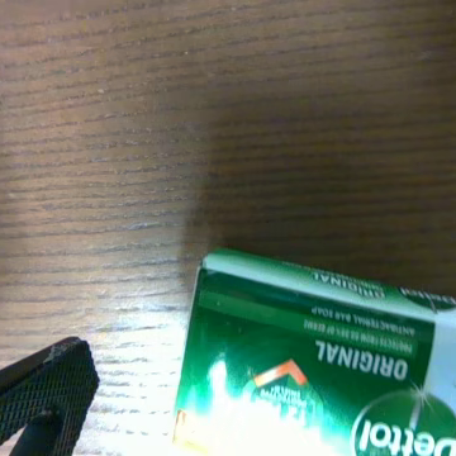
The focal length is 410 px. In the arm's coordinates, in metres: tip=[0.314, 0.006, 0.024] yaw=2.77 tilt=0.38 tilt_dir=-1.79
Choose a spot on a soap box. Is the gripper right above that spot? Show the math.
Soap box: at (337, 361)
Where the gripper would land: (285, 366)
Error right in the image ≈ 0.013 m
Error up in the image ≈ 0.002 m
Image right, in the arm's axes = (cos(yaw), sin(yaw)) = (cos(2.77), sin(2.77)) = (-0.932, 0.363)
Image up, in the arm's axes = (-sin(yaw), cos(yaw)) = (-0.363, -0.932)
Move = error right · image right + error up · image up = 0.013 · (-0.932, 0.363) + 0.002 · (-0.363, -0.932) = (-0.013, 0.003) m
Target = tip + move = (0.314, 0.006) + (-0.013, 0.003) = (0.301, 0.009) m
Distance to move = √((-0.013)² + 0.003²) = 0.013 m
Lined up (within 0.02 m)? 0.013 < 0.02, so yes
